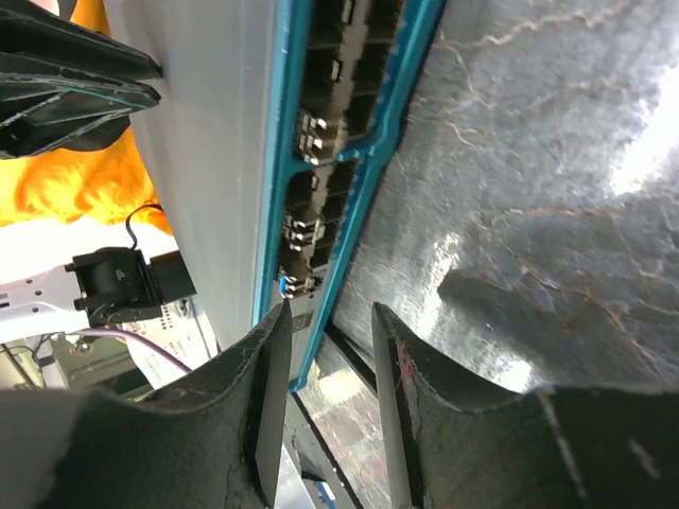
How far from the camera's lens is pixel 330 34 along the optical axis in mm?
93

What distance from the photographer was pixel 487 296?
4.79 inches

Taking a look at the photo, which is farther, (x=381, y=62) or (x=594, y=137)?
(x=381, y=62)

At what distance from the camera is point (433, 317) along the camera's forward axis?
148 millimetres

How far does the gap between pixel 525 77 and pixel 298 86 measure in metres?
0.05

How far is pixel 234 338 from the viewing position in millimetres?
240

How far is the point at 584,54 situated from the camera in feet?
0.26

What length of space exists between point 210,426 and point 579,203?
0.08 meters

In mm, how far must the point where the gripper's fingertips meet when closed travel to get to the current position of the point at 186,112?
111

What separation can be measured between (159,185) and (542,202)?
0.32 metres

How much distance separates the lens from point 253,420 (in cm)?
8.0

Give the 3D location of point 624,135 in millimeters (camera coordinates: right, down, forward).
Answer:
(54, -23, 77)

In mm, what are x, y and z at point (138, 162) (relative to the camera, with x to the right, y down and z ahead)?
(-258, -120, 535)

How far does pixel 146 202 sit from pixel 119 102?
41.0 cm

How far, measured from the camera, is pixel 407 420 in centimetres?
8.0

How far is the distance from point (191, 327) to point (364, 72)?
2.983ft

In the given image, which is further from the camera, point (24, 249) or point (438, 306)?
point (24, 249)

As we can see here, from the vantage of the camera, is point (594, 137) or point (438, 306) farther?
point (438, 306)

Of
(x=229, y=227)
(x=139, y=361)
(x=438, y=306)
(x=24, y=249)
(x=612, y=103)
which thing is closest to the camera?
(x=612, y=103)

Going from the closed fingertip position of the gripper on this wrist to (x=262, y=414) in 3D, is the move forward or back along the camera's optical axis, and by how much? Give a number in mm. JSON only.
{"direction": "back", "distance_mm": 60}

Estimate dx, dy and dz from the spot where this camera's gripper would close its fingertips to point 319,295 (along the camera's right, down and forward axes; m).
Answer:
(-0.006, -0.002, 0.042)

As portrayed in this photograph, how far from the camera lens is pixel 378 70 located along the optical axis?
10.9 cm

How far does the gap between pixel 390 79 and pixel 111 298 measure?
44.0 centimetres

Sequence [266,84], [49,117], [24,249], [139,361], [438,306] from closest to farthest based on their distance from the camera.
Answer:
[266,84] → [438,306] → [49,117] → [24,249] → [139,361]

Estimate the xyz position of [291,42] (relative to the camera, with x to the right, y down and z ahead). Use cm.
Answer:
(-1.0, -4.5, 8.7)

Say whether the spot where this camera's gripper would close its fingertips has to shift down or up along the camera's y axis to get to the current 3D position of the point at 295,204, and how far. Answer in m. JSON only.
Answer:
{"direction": "up", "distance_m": 0.037}

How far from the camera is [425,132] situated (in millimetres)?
123
